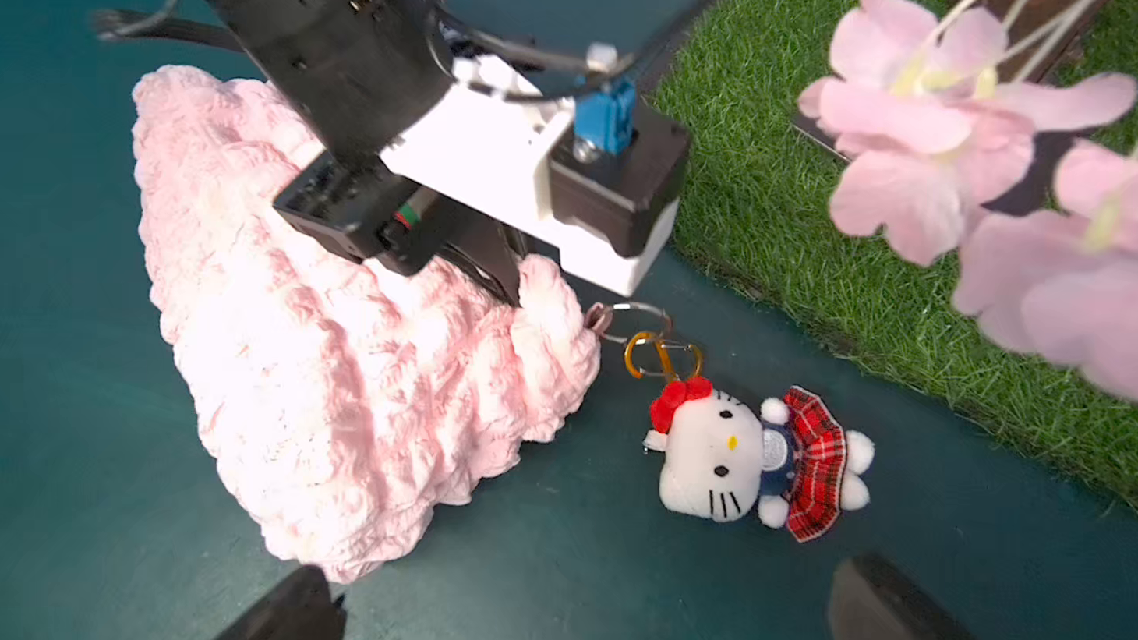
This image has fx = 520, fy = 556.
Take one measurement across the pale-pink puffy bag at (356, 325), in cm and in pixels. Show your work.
Physical size ~ 26.0 cm
Opposite edges: (181, 67), (470, 492)
Size in pixels = sqrt((470 - 181)**2 + (492 - 67)**2) = 514 px
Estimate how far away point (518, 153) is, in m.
0.16
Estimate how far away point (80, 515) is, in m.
0.28
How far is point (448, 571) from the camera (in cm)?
25.9
